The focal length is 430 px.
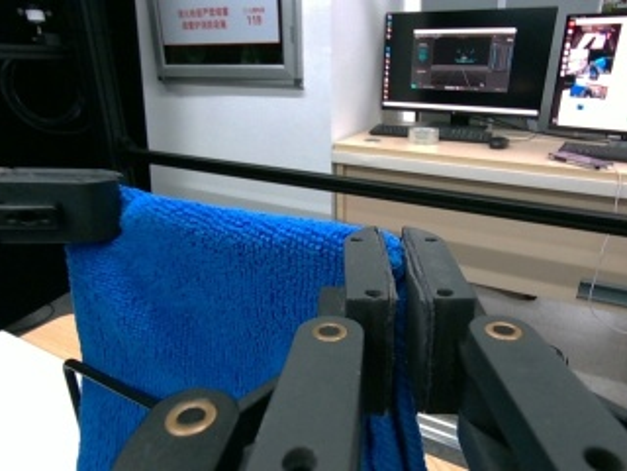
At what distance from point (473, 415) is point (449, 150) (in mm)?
1323

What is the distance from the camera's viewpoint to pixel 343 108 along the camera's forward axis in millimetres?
1465

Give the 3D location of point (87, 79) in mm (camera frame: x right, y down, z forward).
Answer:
(-726, -503, 1436)

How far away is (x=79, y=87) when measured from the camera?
1523 mm

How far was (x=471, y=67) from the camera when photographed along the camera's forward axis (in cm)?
150.5

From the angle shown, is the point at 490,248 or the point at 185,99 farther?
the point at 185,99

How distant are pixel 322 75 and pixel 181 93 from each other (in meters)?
0.623

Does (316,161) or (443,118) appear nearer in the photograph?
(316,161)

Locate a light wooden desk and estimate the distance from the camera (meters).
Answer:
(565, 177), 1.072 meters

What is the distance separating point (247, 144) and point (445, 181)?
0.748 metres

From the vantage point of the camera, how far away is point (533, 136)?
1487 millimetres

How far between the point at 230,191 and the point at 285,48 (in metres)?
0.611

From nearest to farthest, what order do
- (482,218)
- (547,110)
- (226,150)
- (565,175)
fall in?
(565,175)
(482,218)
(547,110)
(226,150)

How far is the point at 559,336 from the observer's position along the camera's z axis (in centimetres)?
158.7

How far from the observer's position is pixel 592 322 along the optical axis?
5.434ft

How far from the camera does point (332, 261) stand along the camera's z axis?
4.78 inches

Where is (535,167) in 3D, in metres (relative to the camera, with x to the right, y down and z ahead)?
(0.615, -0.187, 1.125)

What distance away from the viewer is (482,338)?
0.066 m
